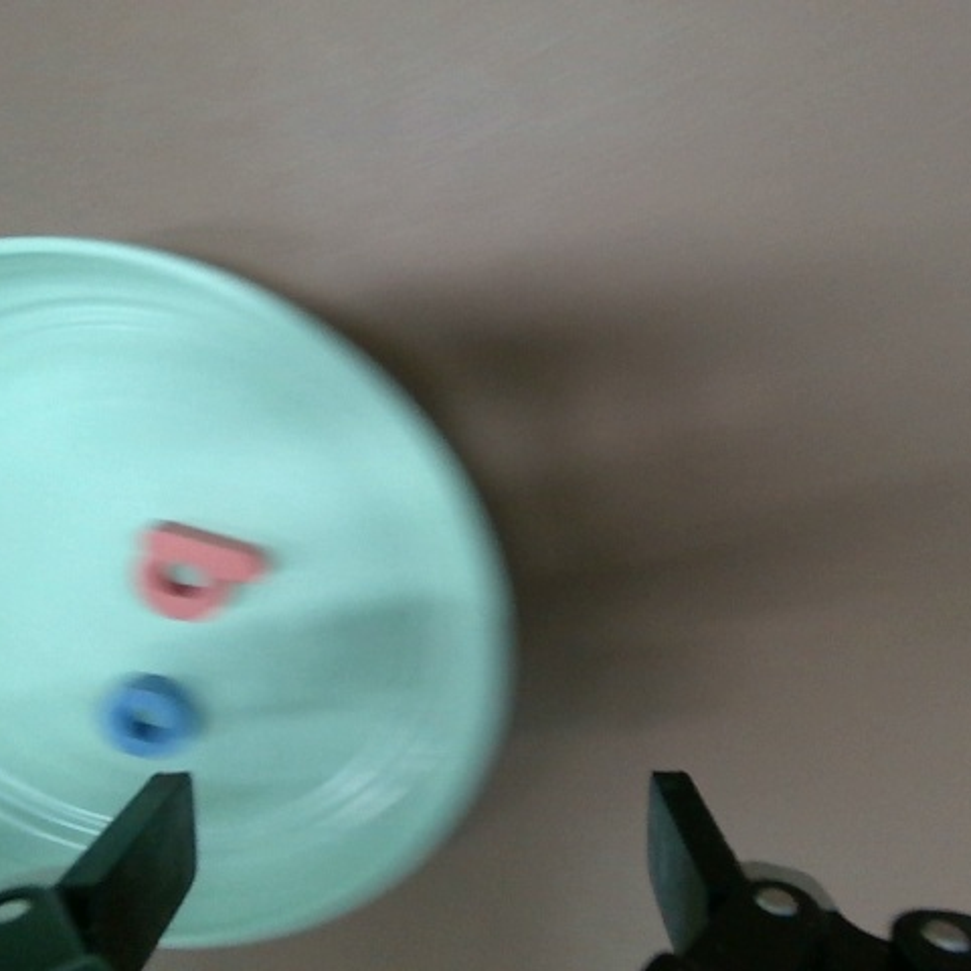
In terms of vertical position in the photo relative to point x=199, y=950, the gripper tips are further up.
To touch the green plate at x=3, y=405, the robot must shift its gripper 10.6 centimetres to the left, 8.1 centimetres up and 3.5 centimetres forward.
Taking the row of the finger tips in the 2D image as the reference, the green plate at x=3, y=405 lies above it.
